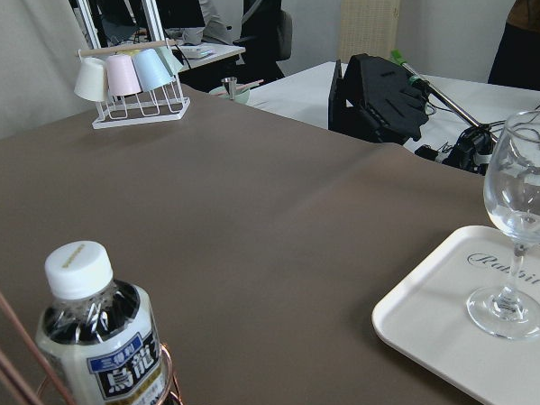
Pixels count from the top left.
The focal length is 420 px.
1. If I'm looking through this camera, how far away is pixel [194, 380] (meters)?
The depth is 0.392 m.
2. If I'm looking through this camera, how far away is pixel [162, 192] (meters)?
The depth is 0.718 m.
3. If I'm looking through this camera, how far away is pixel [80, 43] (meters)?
The depth is 1.651 m.
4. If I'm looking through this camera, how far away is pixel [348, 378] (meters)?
The depth is 0.373 m.
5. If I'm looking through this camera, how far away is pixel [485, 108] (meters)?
The depth is 1.107 m.
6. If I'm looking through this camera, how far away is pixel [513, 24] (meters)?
The depth is 1.324 m.
